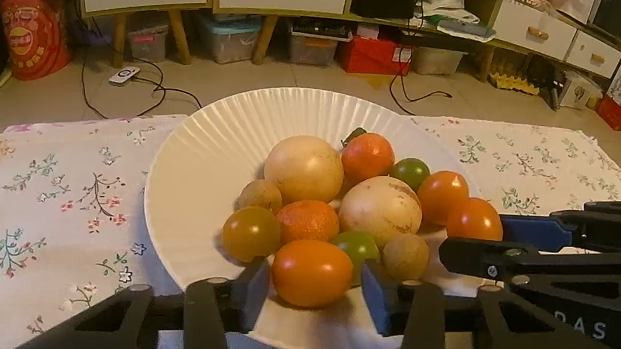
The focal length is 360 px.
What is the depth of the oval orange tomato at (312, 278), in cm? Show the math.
Real size ≈ 3.1 cm
Edges: (312, 239), (312, 309)
Apparent size = 309 - 239 = 70 px
Distance from the camera = focal length * real size / apparent size = 360 * 3.1 / 70 = 15.9 cm
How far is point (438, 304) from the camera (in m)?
0.087
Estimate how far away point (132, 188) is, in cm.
22.6
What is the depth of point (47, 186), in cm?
21.0
